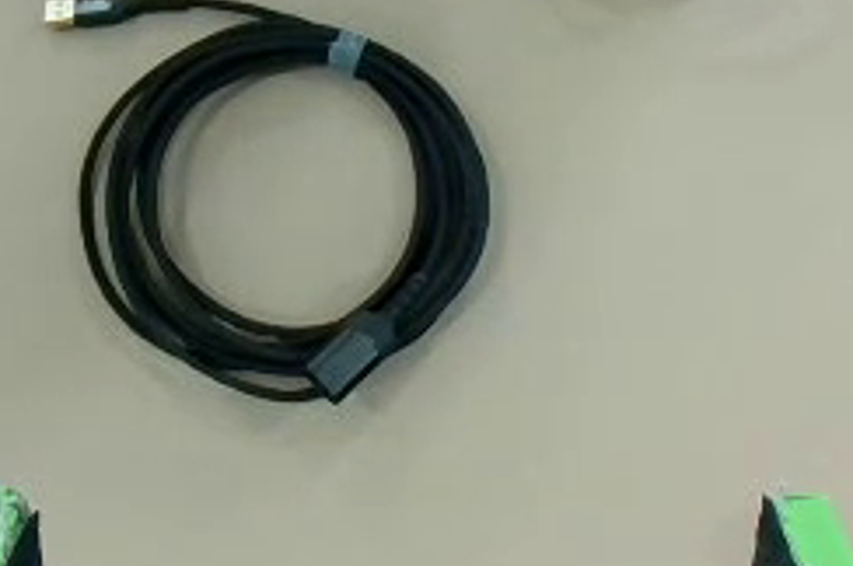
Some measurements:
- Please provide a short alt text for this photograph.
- A dark cable with a connector at each end lies coiled on a plain surface in front of two green-tipped gripper fingers.
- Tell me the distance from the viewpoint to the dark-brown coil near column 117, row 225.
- Around 463 mm
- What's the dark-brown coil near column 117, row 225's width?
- Around 155 mm
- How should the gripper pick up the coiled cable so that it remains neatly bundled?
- Grasp several of the bundled strands together and lift gently, without pulling on either connector.
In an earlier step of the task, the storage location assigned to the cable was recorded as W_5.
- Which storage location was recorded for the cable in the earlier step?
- Location W_5
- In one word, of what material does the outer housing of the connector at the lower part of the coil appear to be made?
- Plastic
